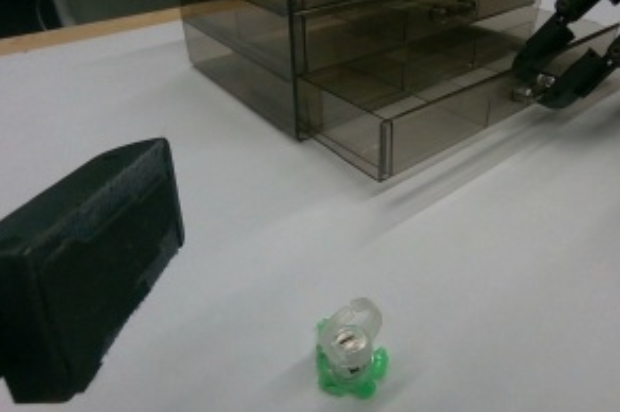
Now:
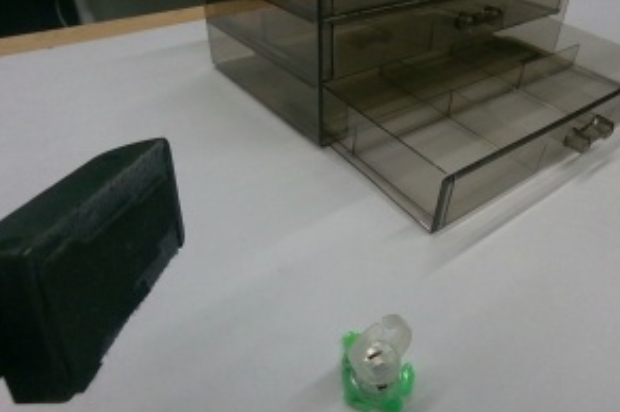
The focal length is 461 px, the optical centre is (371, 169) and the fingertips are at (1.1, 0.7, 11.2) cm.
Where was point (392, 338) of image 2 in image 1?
[363, 322]
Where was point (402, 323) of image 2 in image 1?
[372, 307]
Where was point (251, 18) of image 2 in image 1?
[226, 15]
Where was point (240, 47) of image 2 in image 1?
[217, 46]
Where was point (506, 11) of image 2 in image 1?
[480, 3]
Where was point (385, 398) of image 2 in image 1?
[358, 381]
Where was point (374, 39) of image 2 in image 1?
[348, 32]
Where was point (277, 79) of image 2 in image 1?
[253, 76]
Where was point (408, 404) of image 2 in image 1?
[381, 387]
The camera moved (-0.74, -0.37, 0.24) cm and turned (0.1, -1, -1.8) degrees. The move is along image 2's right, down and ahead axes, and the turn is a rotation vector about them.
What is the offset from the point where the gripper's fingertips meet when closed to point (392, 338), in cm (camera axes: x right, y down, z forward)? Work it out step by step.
In image 1: (363, 322)
Lens distortion: small
With the camera's turn undone = (363, 322) rotated by (-0.1, 1, 1.8) degrees = (366, 323)
Shift in x = 366 - 392 = -26 px
Pixels from centre = 366 - 371 = -5 px
Depth = (focal length · move right - pixels from centre · move ahead) / shift = (461 · (-0.74) - (-5) · 0.24) / (-26) = (-341.14 - (-1.2)) / (-26) = -339.94 / (-26) = 13.1 cm
Right of the camera = (x - centre x) · depth / focal length = (392 - 371) · 13.1 / 461 = 0.6 cm
Down from the camera = (y - centre y) · depth / focal length = (338 - 169) · 13.1 / 461 = 4.8 cm
Offset = (right, down, depth) - fingertips = (0.6, 4.8, 13.1) - (1.1, 0.7, 11.2) = (-0.5, 4.1, 1.9) cm
Between the fingers? no
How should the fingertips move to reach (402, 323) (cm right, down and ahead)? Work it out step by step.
In image 1: (372, 307)
Lens distortion: small
With the camera's turn undone = (372, 307) rotated by (-0.1, 1, 1.8) degrees = (376, 308)
Shift in x = 376 - 402 = -26 px
Pixels from centre = 376 - 371 = 5 px
Depth = (focal length · move right - pixels from centre · move ahead) / shift = (461 · (-0.74) - 5 · 0.24) / (-26) = (-341.14 - 1.2) / (-26) = -342.34 / (-26) = 13.2 cm
Right of the camera = (x - centre x) · depth / focal length = (402 - 371) · 13.2 / 461 = 0.9 cm
Down from the camera = (y - centre y) · depth / focal length = (323 - 169) · 13.2 / 461 = 4.4 cm
Offset = (right, down, depth) - fingertips = (0.9, 4.4, 13.2) - (1.1, 0.7, 11.2) = (-0.2, 3.7, 2.0) cm
Between the fingers? no
